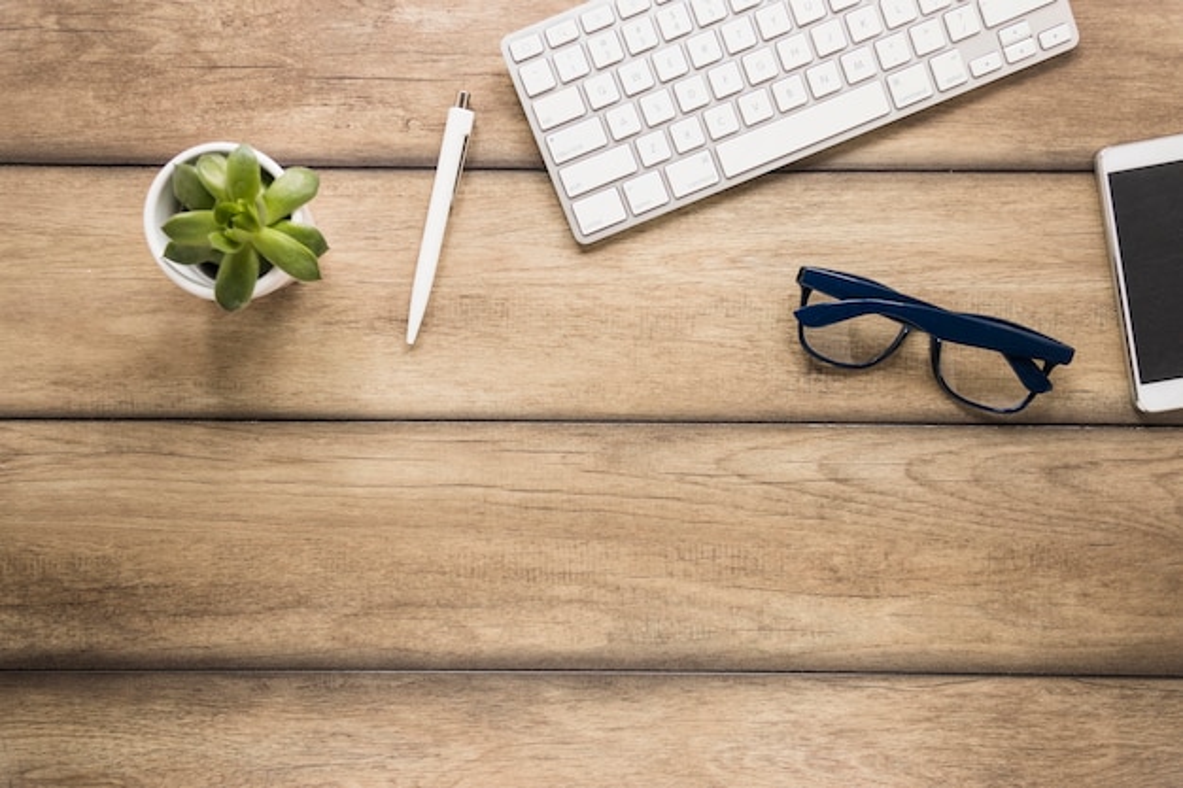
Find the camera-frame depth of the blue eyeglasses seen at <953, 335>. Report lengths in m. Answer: 0.867 metres or so.
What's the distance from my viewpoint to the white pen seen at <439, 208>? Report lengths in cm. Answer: I'd estimate 87.5 centimetres.
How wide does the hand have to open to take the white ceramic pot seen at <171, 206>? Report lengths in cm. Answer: About 7.7 centimetres, judging by the image.
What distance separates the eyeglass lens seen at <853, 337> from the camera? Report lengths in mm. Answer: 898 millimetres from the camera.
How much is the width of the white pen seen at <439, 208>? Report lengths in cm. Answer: Best guess: 1.2 centimetres.
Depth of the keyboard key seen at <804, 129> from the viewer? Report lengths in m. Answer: The camera is 0.886 metres from the keyboard key seen at <804, 129>.
